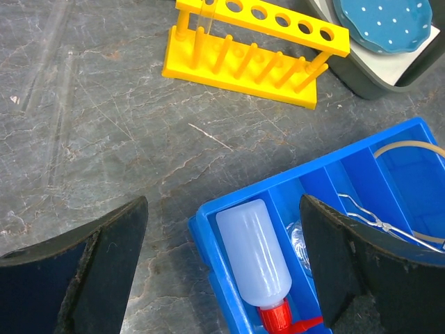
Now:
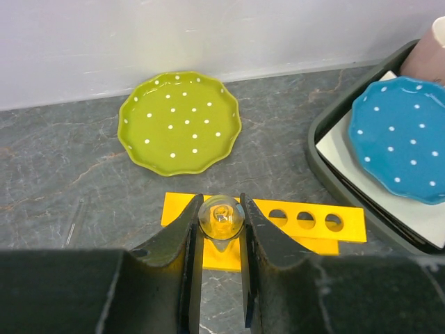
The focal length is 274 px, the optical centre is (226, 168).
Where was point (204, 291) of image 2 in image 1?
[200, 102]
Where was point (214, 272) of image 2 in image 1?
[209, 87]
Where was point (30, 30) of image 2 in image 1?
out of view
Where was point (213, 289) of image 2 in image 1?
[208, 101]
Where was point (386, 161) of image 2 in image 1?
[360, 17]
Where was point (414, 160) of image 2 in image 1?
[380, 22]
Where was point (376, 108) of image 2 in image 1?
out of view
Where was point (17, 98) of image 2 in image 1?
out of view
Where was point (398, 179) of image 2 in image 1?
[367, 33]
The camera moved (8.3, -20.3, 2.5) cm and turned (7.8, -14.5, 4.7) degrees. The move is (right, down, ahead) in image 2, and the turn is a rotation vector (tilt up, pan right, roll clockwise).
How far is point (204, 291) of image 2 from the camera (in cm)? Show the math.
Same point in image 1: (200, 102)
Lens distortion: small
With the camera's turn undone = (200, 102) rotated by (-7.8, 14.5, -4.7) degrees = (266, 140)
Parallax in y = 140 - 291 = -151 px
Pixels from centre = 140 - 168 = -28 px
Depth = (focal length * move down - pixels from centre * move ahead) / parallax = (274 * (-20.3) - (-28) * 2.5) / (-151) = (-5562.2 - (-70)) / (-151) = -5492.2 / (-151) = 36.4 cm
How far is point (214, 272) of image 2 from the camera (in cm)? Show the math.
Same point in image 1: (209, 87)
Lens distortion: small
With the camera's turn undone = (209, 87) rotated by (-7.8, 14.5, -4.7) degrees = (273, 124)
Parallax in y = 124 - 272 = -148 px
Pixels from centre = 124 - 168 = -44 px
Depth = (focal length * move down - pixels from centre * move ahead) / parallax = (274 * (-20.3) - (-44) * 2.5) / (-148) = (-5562.2 - (-110)) / (-148) = -5452.2 / (-148) = 36.8 cm
